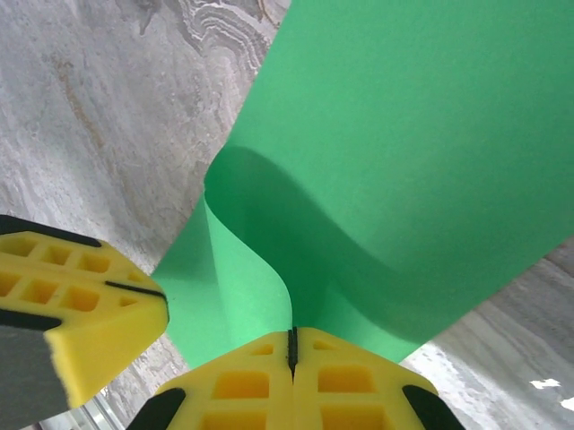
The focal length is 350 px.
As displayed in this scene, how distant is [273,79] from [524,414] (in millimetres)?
118

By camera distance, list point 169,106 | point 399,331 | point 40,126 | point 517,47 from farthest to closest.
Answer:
point 40,126
point 169,106
point 399,331
point 517,47

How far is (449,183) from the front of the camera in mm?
88

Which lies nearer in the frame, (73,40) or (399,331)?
(399,331)

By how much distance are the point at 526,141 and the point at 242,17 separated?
3.71 inches

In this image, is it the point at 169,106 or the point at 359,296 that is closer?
the point at 359,296

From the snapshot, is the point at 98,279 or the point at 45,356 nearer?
the point at 45,356

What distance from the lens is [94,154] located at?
0.647 ft

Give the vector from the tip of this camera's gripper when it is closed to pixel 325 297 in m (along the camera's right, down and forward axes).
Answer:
(0.011, -0.008, 0.022)

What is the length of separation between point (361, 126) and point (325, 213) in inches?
1.13

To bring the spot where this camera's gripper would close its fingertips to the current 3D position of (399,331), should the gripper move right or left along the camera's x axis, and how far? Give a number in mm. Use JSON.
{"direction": "right", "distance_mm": 32}

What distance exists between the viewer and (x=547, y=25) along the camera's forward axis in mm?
71

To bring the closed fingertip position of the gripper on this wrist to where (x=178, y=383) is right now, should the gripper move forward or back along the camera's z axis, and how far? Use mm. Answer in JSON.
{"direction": "back", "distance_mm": 28}

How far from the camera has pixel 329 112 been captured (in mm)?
104

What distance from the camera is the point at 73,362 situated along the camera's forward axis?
0.348 ft

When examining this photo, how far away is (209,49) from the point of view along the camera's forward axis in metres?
0.130

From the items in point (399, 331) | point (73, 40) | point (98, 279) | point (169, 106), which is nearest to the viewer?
point (399, 331)

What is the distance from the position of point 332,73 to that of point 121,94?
11.8 cm

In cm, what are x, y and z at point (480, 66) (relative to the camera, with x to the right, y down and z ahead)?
(4.4, -3.4, 7.9)

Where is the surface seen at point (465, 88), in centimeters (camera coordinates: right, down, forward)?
(4.2, -3.0, 8.2)

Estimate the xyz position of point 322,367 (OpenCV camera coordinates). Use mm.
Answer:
(7, 31, 71)

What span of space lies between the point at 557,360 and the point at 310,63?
0.330 ft

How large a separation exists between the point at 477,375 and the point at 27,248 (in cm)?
15.3

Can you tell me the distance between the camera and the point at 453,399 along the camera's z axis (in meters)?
0.098

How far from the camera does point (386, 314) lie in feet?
0.341

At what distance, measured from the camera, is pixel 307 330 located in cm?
9.0

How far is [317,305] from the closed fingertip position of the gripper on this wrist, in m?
0.026
